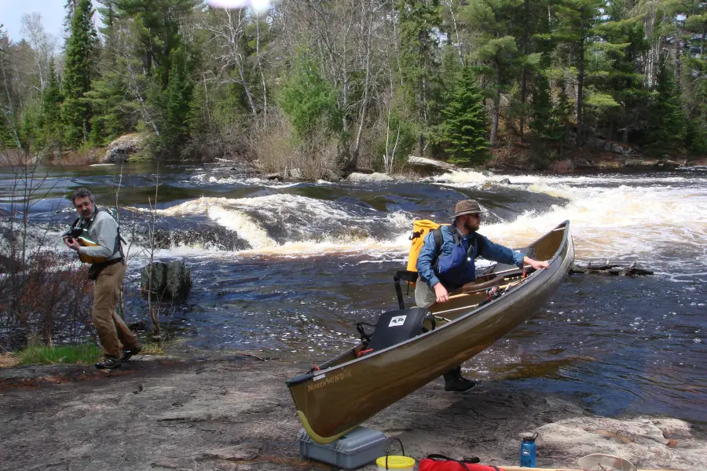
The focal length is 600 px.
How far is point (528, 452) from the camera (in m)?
3.627
